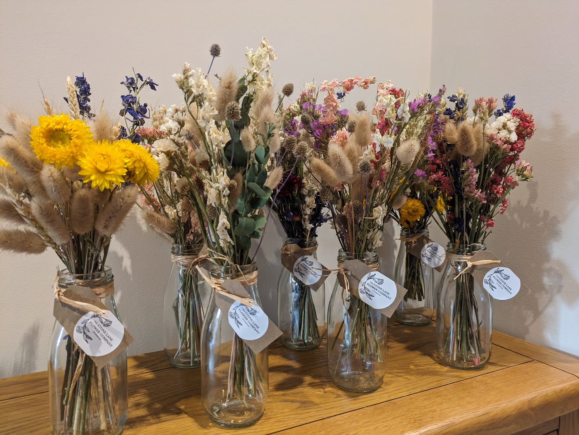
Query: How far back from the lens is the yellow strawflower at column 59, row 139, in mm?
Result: Approximately 400 mm.
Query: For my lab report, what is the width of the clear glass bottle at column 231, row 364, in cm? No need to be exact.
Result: Approximately 6 cm.
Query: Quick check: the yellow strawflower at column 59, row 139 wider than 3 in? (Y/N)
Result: N.
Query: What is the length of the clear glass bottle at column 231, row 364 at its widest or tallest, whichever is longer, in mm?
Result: Approximately 144 mm.
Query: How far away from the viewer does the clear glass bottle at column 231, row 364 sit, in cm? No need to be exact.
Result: Approximately 47 cm.
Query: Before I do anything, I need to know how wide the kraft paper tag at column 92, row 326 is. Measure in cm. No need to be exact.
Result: Approximately 4 cm.
